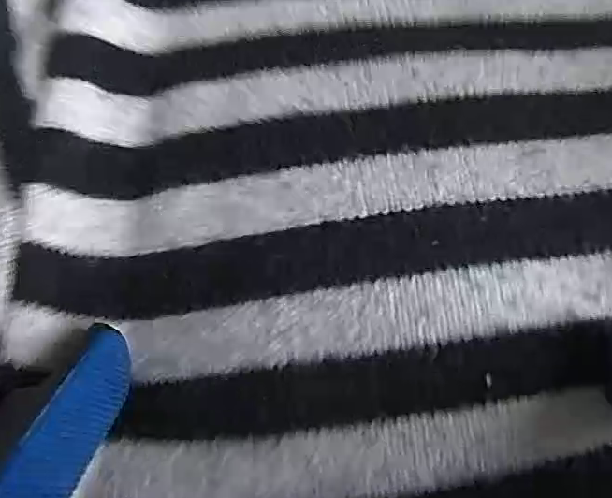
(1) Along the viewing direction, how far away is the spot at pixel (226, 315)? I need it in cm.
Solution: 10.4 cm
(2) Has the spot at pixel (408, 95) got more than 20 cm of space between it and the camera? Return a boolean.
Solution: False
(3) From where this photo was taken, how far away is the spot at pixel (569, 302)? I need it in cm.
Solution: 9.9 cm
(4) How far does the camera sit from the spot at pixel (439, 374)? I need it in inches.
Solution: 3.8 in
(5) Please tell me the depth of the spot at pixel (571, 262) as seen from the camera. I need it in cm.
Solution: 10.2 cm
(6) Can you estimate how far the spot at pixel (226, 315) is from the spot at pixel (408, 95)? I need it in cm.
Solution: 6.3 cm
